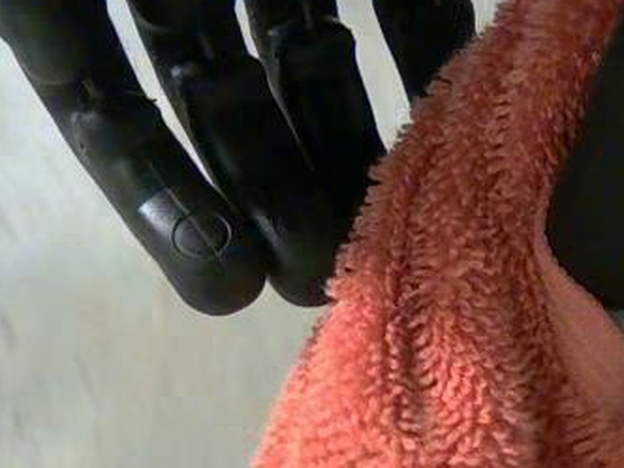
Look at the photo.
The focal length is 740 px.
What is the distance between the camera and the spot at <106, 386> in centimetres?
=> 57.4 cm.
Find the distance between the spot at <70, 356> and the camera. Use centimetres.
=> 59.1 cm.
What distance separates the spot at <132, 384> from the camera in centimetres?
=> 56.7 cm.
